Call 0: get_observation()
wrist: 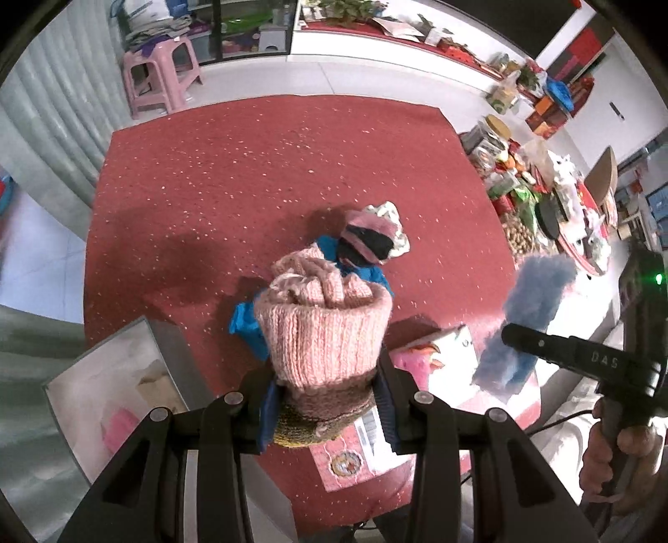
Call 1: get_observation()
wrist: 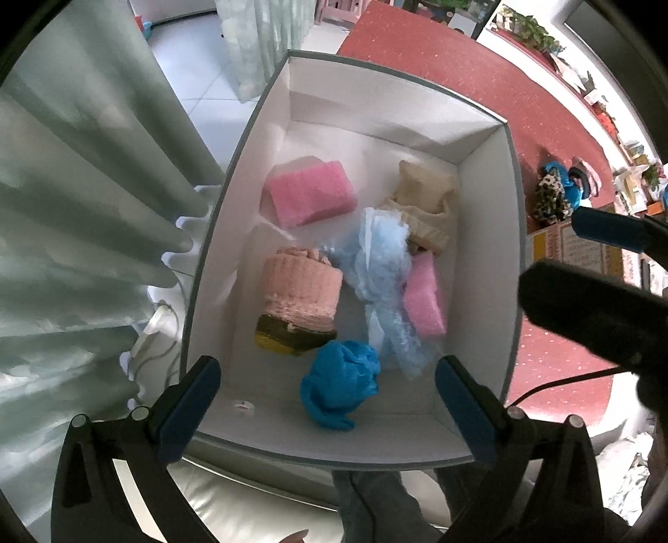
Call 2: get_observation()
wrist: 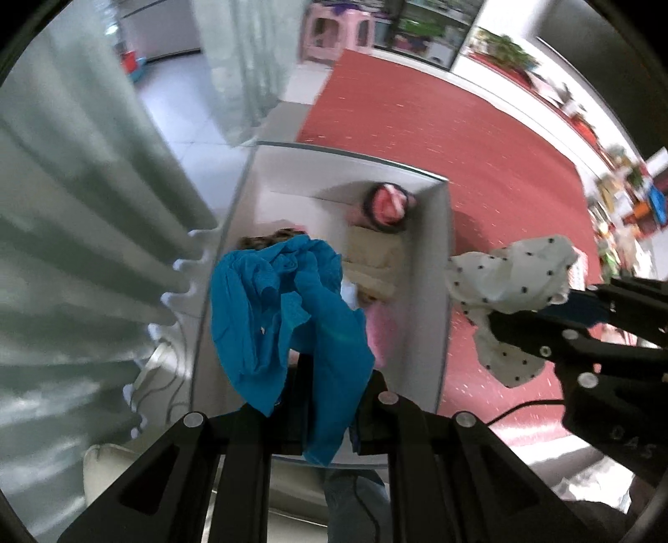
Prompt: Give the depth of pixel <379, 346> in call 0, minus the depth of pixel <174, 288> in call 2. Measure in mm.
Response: -639 millimetres

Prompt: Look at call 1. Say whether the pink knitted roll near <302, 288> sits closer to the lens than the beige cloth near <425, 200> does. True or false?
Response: True

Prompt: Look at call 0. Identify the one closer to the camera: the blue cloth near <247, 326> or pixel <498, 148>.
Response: The blue cloth near <247, 326>

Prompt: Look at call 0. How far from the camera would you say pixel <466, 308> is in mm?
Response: 367 millimetres

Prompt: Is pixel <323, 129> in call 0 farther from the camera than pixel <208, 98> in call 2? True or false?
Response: False

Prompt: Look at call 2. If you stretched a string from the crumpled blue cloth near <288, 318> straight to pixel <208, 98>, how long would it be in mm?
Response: 1574 millimetres

